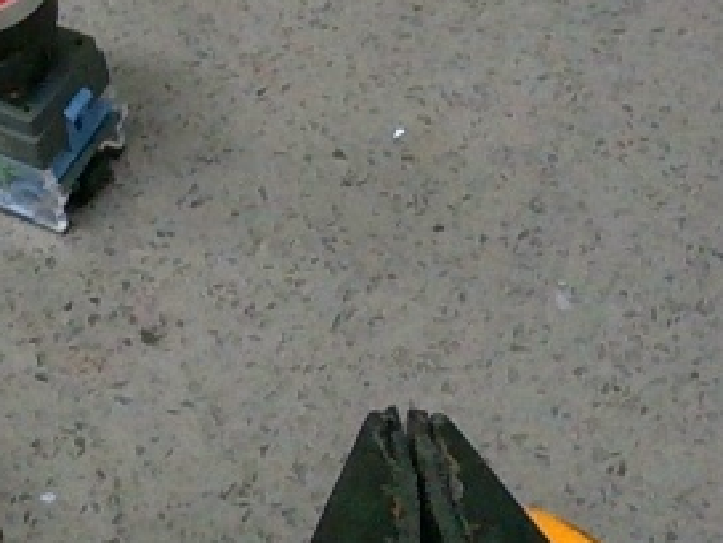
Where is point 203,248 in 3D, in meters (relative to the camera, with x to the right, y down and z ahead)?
(-0.037, -0.005, 0.243)

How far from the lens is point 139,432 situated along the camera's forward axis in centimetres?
21.8

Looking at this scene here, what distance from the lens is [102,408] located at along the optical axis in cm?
22.0

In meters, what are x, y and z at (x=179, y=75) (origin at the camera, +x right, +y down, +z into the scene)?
(-0.048, -0.051, 0.272)

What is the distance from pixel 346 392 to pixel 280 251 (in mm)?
38

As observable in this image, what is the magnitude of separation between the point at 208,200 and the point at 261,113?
30mm

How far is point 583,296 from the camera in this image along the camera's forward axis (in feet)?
0.793

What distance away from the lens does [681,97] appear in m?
0.276

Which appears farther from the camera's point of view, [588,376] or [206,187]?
[206,187]

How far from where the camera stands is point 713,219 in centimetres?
25.5

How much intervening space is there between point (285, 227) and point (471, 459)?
160mm

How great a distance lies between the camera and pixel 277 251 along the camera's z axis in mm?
244

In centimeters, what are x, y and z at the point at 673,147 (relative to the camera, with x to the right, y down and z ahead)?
(7.7, -3.1, 26.7)

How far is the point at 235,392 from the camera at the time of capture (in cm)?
22.4

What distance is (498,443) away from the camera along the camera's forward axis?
0.728 feet

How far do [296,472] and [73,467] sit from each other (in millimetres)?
45

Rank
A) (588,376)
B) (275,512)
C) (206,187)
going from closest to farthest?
(275,512), (588,376), (206,187)

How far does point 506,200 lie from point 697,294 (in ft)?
0.156

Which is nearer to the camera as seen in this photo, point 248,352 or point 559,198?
point 248,352

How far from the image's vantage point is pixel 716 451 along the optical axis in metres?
0.224

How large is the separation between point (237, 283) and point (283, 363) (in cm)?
2.3

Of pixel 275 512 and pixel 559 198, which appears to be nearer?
pixel 275 512

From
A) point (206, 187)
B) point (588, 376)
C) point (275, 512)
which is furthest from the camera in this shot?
point (206, 187)
